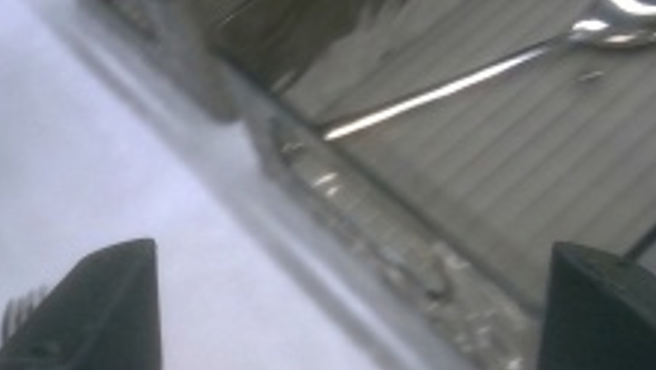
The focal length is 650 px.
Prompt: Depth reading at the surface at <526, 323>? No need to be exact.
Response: I'd estimate 166 millimeters.

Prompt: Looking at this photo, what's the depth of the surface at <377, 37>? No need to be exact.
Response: Somewhere near 297 millimeters.

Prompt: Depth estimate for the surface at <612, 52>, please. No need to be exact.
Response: Looks like 295 millimeters.

